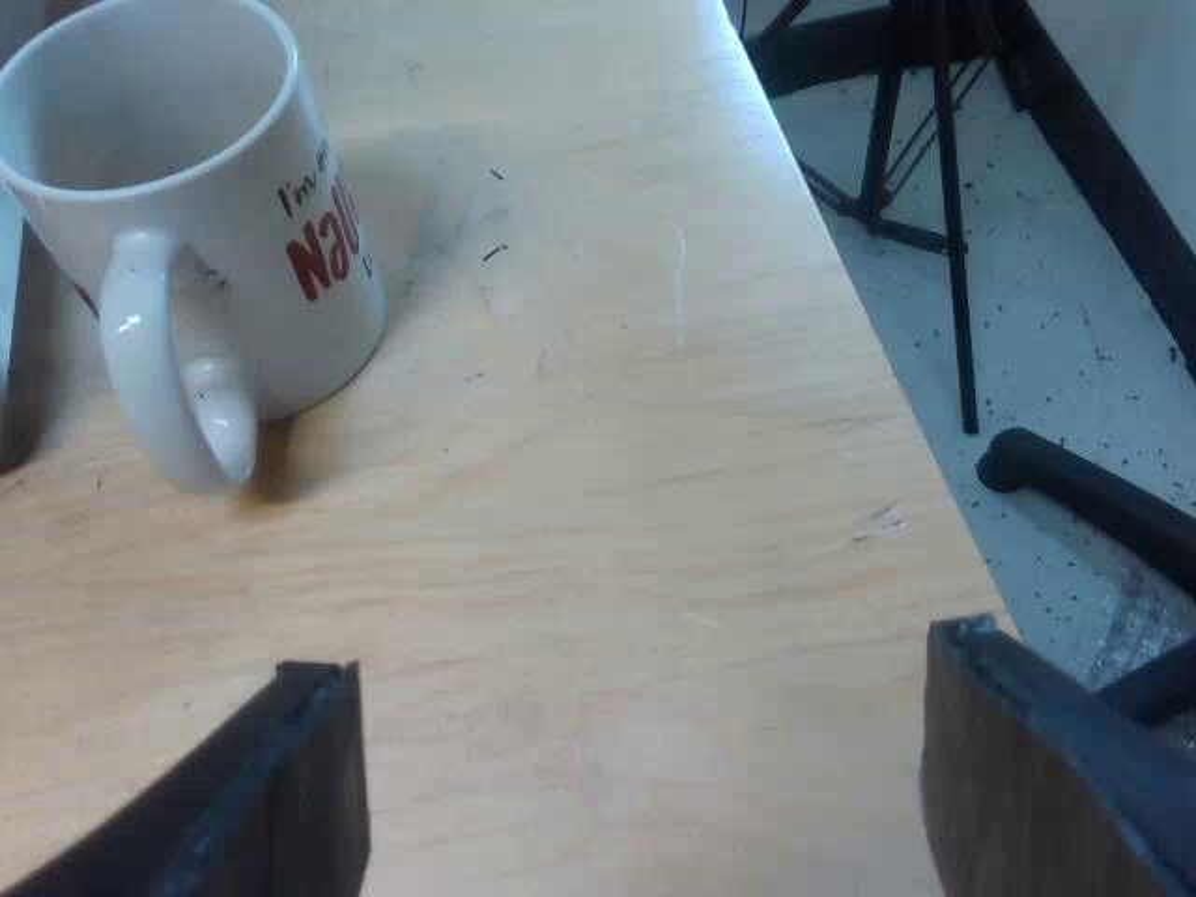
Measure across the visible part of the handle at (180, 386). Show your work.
True size ~ 6.8 cm
Edge pixels: (114, 246), (230, 491)
Size in the image = sqrt((230 - 114)**2 + (491 - 246)**2) = 271 px
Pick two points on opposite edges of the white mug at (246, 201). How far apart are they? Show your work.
True size ~ 7.4 cm
Edge pixels: (84, 288), (335, 155)
Size in the image = sqrt((335 - 84)**2 + (288 - 155)**2) = 284 px
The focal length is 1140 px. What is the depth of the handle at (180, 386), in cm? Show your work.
Distance from the camera = focal length * true size / size in the image = 1140 * 6.8 / 271 = 28.6 cm
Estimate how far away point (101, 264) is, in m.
0.29
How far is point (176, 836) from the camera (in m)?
0.08
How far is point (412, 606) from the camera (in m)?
0.31
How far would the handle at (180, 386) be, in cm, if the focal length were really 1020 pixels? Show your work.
Distance from the camera = focal length * true size / size in the image = 1020 * 6.8 / 271 = 25.6 cm
